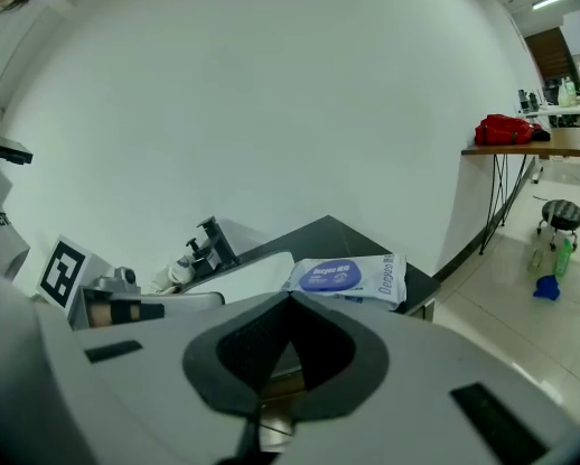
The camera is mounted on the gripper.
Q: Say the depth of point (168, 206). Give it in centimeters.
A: Roughly 54.2 cm.
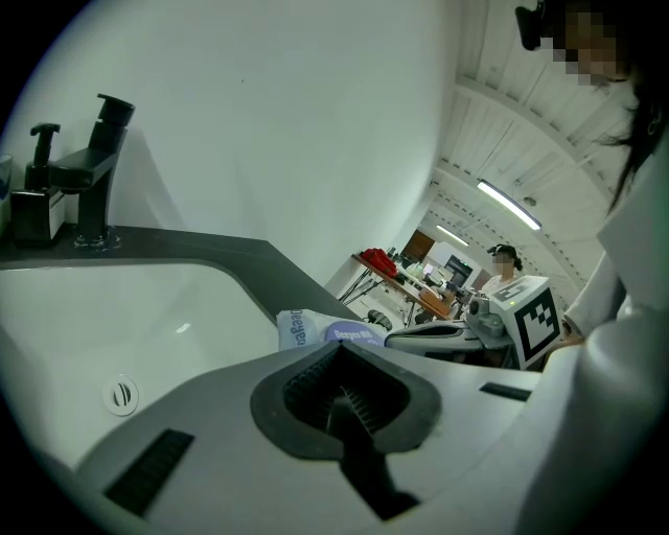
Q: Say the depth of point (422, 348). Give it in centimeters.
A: Roughly 14.0 cm.
